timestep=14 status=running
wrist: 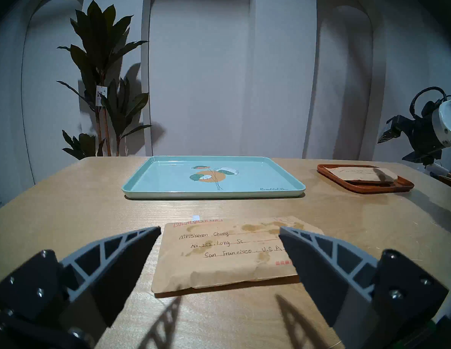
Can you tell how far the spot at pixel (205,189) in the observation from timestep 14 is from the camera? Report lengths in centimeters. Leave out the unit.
35

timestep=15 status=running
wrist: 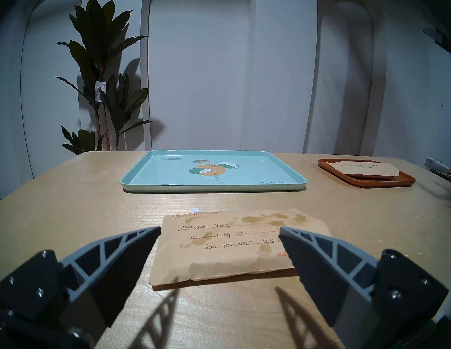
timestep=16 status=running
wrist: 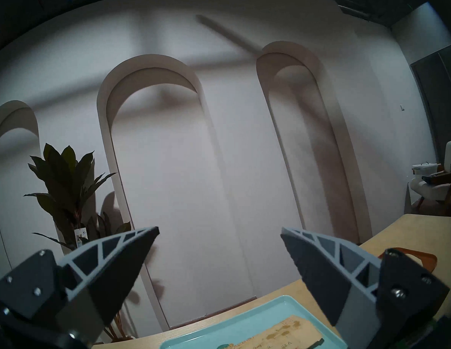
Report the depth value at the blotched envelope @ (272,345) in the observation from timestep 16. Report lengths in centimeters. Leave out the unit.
28

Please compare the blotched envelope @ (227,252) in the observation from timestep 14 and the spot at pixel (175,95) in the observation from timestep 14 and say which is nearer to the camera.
blotched envelope @ (227,252) in the observation from timestep 14

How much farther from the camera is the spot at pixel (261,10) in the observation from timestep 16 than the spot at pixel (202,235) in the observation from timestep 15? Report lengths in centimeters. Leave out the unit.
146

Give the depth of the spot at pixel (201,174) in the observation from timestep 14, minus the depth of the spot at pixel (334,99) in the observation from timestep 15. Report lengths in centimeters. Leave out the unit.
-123

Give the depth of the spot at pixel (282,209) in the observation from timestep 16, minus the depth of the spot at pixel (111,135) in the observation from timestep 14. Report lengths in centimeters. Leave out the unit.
21

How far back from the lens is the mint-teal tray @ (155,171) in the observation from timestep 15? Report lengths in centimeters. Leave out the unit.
39

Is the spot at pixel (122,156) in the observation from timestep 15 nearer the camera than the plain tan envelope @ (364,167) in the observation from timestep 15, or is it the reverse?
plain tan envelope @ (364,167) in the observation from timestep 15

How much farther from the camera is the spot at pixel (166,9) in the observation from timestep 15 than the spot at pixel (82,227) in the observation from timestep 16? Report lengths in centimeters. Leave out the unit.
23

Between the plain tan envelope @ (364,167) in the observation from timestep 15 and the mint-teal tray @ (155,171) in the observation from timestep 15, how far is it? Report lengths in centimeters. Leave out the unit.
49

